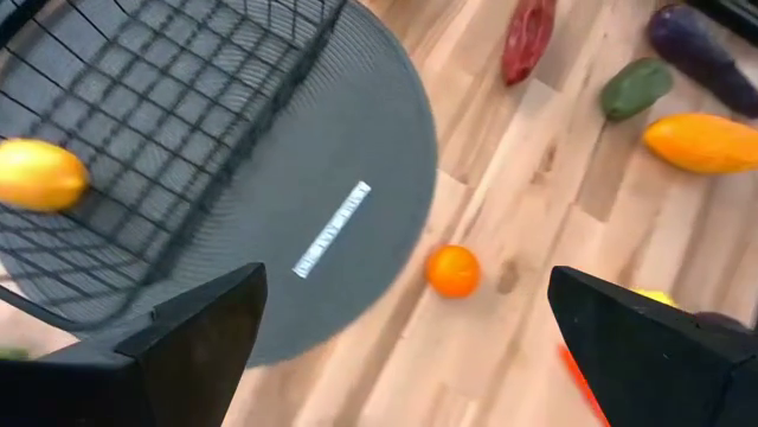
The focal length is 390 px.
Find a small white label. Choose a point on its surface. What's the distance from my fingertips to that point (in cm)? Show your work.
Where the fingertips would meet: at (417, 284), depth ≈ 11.0 cm
Small white label: at (329, 231), depth ≈ 33.0 cm
Forward = object depth - fingertip depth = 33.0 - 11.0 = 22.0 cm
Right of the fingertips ≈ -5.5 cm
Down from the fingertips ≈ -0.6 cm
Distance = sqrt(forward^2 + right^2 + down^2) = sqrt(22.0^2 + (-5.5)^2 + (-0.6)^2) = 22.7 cm
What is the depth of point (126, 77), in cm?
32.4
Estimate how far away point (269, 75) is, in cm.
34.6
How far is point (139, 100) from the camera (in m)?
0.322
